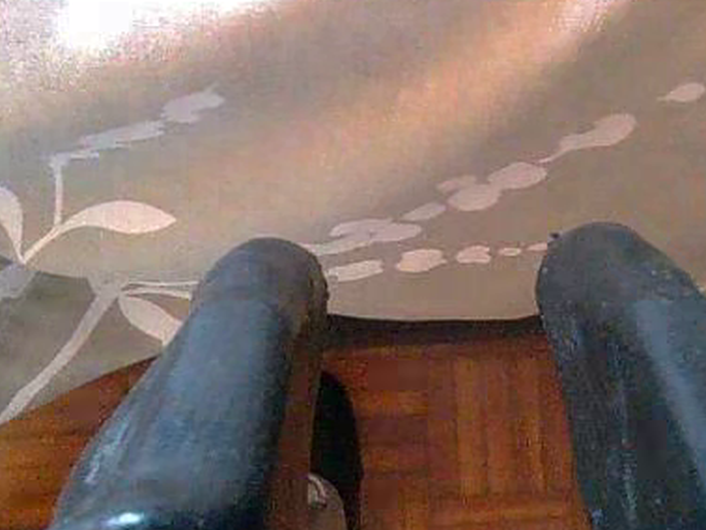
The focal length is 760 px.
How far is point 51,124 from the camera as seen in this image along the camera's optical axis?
0.155 metres

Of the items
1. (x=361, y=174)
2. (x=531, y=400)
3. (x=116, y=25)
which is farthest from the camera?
(x=531, y=400)

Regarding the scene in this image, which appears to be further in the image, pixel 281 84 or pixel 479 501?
pixel 479 501

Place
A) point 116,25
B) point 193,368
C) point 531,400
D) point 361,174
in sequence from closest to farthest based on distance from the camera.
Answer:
point 193,368
point 116,25
point 361,174
point 531,400

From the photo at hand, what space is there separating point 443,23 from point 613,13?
0.032 metres

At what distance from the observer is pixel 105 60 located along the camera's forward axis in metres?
0.144

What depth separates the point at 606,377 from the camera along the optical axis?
0.232ft

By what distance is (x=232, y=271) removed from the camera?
0.275 feet

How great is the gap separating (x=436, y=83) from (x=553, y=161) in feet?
0.173

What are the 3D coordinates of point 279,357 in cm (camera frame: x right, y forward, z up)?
(-0.7, 6.8, -0.8)

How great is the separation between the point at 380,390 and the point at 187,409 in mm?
601

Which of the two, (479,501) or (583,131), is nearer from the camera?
(583,131)

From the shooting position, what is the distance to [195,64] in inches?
5.71

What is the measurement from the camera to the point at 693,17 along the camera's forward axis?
143 millimetres

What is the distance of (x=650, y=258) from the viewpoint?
0.260 ft

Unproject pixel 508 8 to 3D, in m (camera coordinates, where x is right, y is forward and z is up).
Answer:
(0.030, 0.143, 0.048)

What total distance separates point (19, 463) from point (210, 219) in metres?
0.539

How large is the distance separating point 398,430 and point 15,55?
551 mm

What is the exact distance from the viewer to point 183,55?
144mm

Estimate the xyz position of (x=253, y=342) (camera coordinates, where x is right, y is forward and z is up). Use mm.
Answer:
(-9, 69, -7)

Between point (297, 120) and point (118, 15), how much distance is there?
40mm

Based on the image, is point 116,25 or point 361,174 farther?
point 361,174

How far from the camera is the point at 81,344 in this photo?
29.5 cm
